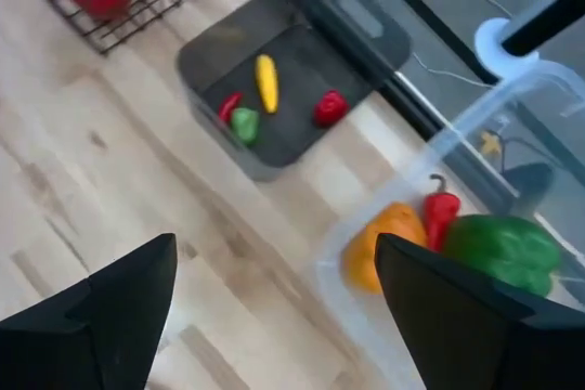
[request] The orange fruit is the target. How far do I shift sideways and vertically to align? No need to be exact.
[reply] Right by 86mm, down by 102mm
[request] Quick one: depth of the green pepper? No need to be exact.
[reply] ~268mm
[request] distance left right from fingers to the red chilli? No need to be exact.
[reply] Right by 171mm
